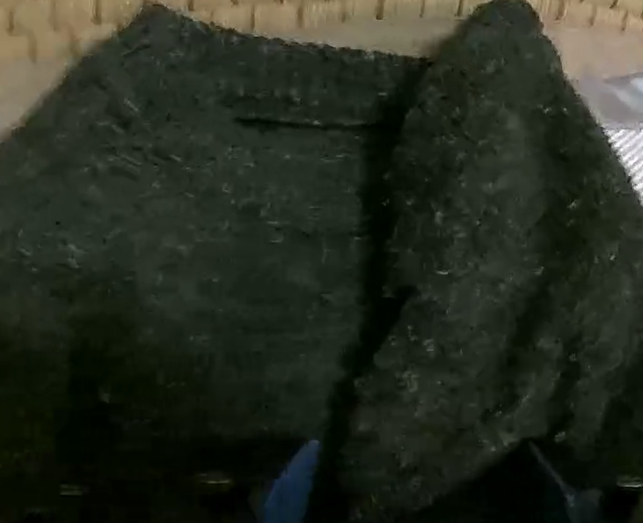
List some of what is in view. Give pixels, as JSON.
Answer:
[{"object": "folded-in dark sleeve", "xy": [505, 251]}]

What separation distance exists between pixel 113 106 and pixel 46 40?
6.8 centimetres

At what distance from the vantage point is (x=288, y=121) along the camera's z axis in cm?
20.0

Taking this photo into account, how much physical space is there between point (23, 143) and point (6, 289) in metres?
0.044

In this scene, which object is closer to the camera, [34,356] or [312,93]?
[34,356]

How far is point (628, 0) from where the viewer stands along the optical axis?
26.3cm

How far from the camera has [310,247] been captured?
0.593 ft

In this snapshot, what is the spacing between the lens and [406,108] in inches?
7.98

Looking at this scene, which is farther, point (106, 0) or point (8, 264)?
point (106, 0)

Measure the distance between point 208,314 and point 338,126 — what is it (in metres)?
0.074

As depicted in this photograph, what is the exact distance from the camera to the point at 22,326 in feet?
0.497

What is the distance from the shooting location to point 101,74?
0.608 ft

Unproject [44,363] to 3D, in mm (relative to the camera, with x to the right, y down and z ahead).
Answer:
(-67, 23, 149)

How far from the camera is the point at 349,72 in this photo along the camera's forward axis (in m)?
0.204

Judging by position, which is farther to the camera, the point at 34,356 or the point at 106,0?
the point at 106,0

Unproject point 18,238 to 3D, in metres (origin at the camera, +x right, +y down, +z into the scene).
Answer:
(-0.080, -0.007, 0.161)

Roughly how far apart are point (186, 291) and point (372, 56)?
0.096 metres

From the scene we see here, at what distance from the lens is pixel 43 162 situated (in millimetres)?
172
